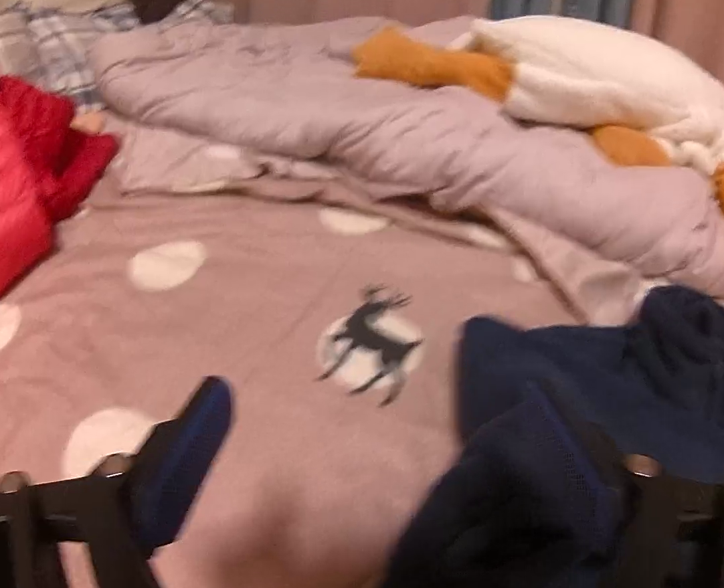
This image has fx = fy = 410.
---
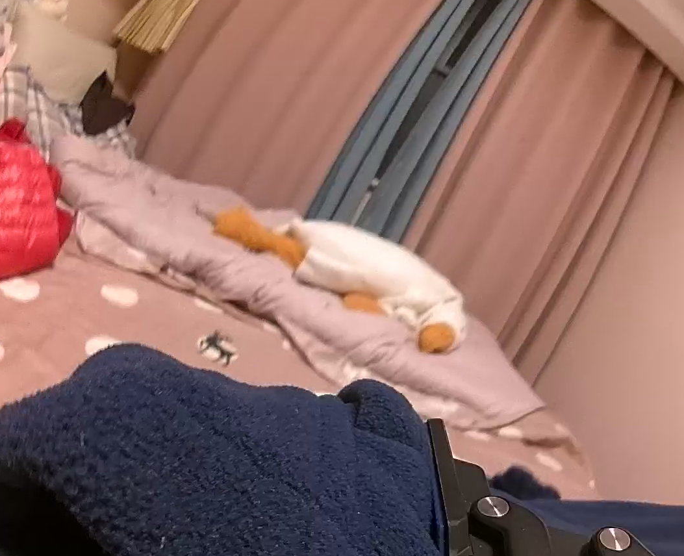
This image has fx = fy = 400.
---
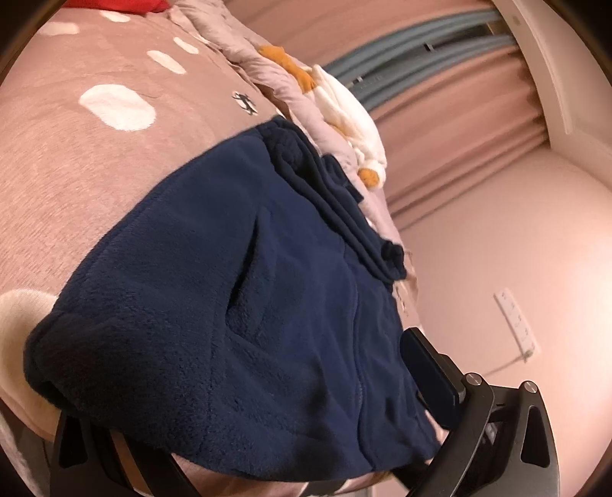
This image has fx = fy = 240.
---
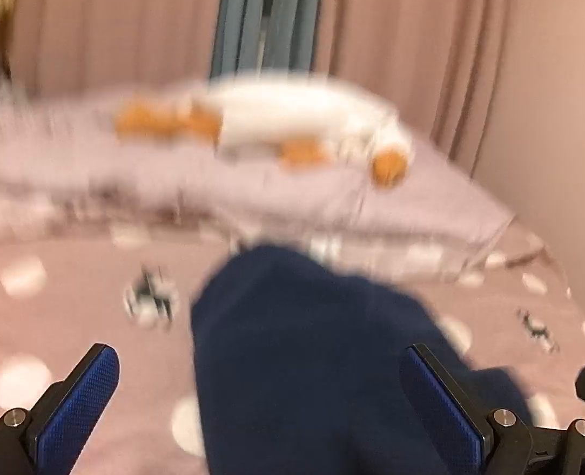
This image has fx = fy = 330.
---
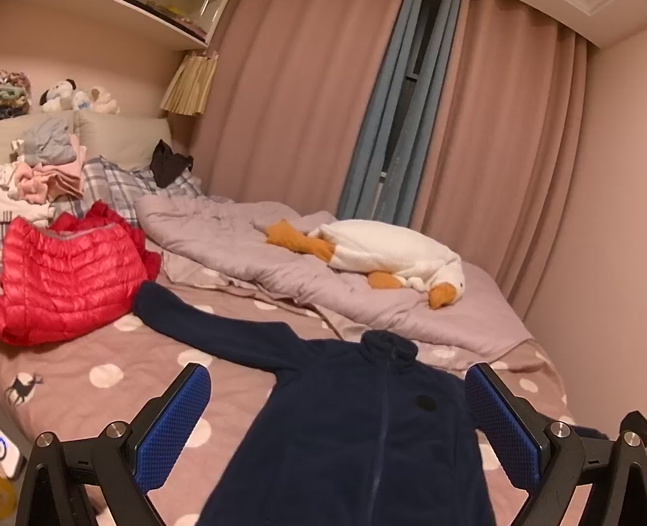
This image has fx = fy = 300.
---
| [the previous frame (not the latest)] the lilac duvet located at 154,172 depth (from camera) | 53.2 cm |
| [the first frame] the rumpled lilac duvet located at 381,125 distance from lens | 41.7 cm |
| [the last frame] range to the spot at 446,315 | 86.3 cm |
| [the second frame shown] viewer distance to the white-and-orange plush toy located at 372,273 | 97.5 cm |
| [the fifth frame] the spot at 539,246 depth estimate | 133.9 cm |
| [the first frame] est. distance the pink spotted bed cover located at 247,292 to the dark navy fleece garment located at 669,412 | 32.7 cm |
